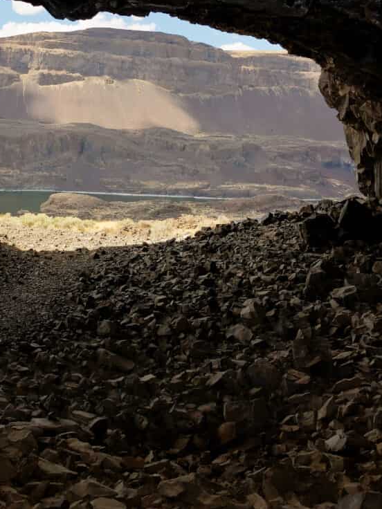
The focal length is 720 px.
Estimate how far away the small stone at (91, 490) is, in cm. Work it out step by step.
Edge pixels: (67, 492), (114, 490)
True size ≈ 25.8 cm
Apparent size = √((114 - 67)² + (492 - 490)²) = 47 px
Depth = focal length × true size / apparent size = 720 × 25.8 / 47 = 395.2 cm
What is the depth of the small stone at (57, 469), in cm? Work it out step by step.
Edge pixels: (37, 460), (74, 474)
True size ≈ 22.9 cm
Apparent size = √((74 - 37)² + (474 - 460)²) = 40 px
Depth = focal length × true size / apparent size = 720 × 22.9 / 40 = 412.2 cm
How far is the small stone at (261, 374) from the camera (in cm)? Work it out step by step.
Edge pixels: (246, 374), (281, 374)
True size ≈ 26.1 cm
Apparent size = 281 - 246 = 35 px
Depth = focal length × true size / apparent size = 720 × 26.1 / 35 = 536.9 cm
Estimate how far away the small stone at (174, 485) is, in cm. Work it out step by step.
Edge pixels: (159, 493), (195, 485)
True size ≈ 20.8 cm
Apparent size = √((195 - 159)² + (493 - 485)²) = 37 px
Depth = focal length × true size / apparent size = 720 × 20.8 / 37 = 404.8 cm
